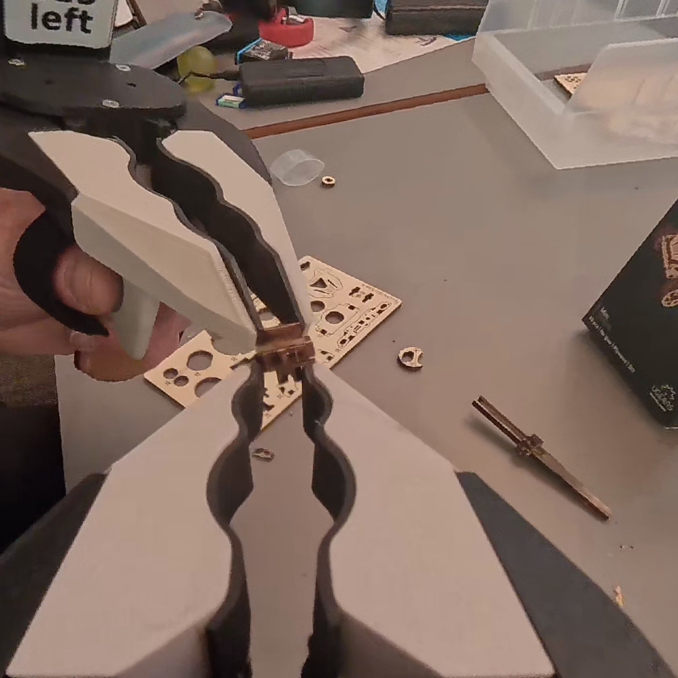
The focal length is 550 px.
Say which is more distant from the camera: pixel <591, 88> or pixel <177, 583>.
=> In terms of distance to the camera, between pixel <591, 88> and pixel <177, 583> the larger belongs to pixel <591, 88>.
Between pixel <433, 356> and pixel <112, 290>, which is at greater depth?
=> In terms of distance to the camera, between pixel <433, 356> and pixel <112, 290> the larger belongs to pixel <433, 356>.
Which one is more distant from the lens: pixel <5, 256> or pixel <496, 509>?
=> As for pixel <5, 256> and pixel <496, 509>, the farther away is pixel <5, 256>.
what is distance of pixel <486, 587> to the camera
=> Seen from the camera, pixel <486, 587> lies at a depth of 7 cm.
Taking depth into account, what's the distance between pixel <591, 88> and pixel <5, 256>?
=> The Euclidean distance from pixel <591, 88> to pixel <5, 256> measures 46 cm.
